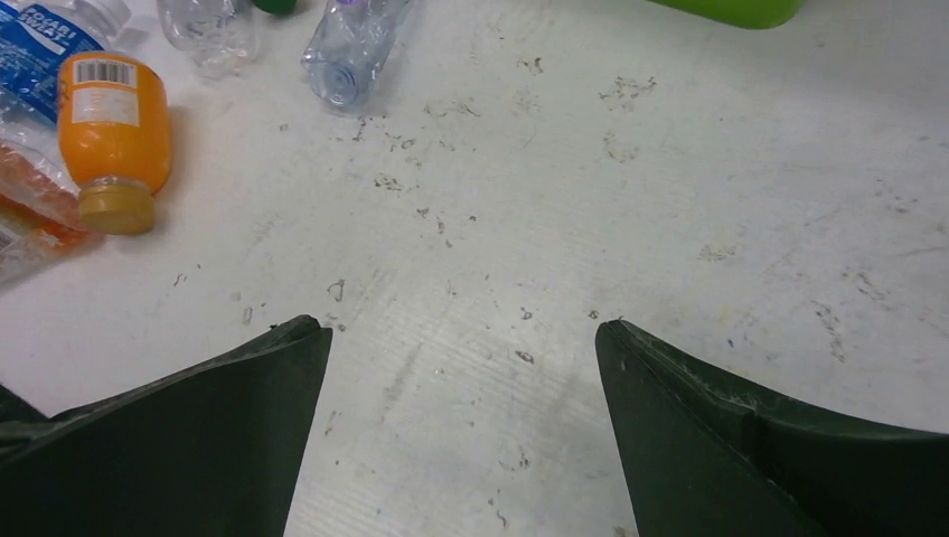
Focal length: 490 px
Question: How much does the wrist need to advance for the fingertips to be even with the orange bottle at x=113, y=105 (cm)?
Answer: 20.2

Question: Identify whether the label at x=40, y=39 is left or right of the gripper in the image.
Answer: left

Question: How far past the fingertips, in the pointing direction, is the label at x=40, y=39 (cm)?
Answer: 27.7

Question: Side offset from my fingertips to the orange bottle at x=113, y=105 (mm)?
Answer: left by 231

